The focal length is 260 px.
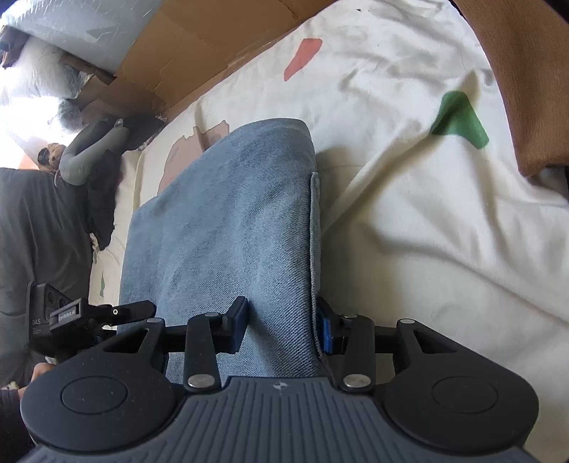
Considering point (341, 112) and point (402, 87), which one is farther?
point (341, 112)

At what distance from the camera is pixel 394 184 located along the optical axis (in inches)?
6.25

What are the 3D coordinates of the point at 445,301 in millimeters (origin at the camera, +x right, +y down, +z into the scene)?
(89, 32, 121)

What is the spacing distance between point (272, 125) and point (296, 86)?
132mm

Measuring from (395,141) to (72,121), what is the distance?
0.985m

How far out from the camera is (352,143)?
0.191m

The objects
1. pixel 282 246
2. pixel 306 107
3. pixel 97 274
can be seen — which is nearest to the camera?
pixel 282 246

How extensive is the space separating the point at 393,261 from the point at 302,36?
1.093 feet

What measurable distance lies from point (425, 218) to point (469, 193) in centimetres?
3.1

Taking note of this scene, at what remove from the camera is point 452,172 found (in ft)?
0.427

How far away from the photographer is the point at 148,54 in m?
0.464

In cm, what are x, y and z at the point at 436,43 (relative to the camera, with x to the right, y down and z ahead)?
(13.6, -17.4, 15.0)

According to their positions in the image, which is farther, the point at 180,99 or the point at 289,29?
the point at 180,99

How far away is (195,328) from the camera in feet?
0.276

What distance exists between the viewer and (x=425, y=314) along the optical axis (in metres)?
0.127

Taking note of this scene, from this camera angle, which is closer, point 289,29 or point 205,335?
point 205,335

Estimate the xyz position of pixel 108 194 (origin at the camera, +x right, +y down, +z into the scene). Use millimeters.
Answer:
(-443, -121, 562)

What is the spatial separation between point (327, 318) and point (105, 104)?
3.013 feet

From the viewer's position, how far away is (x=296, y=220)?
12.9 centimetres

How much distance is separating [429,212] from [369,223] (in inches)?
1.65

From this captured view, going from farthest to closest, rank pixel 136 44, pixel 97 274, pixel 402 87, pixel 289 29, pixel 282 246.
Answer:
pixel 97 274 → pixel 136 44 → pixel 289 29 → pixel 402 87 → pixel 282 246

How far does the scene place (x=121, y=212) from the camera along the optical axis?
1.817ft

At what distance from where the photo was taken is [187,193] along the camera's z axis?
0.221m
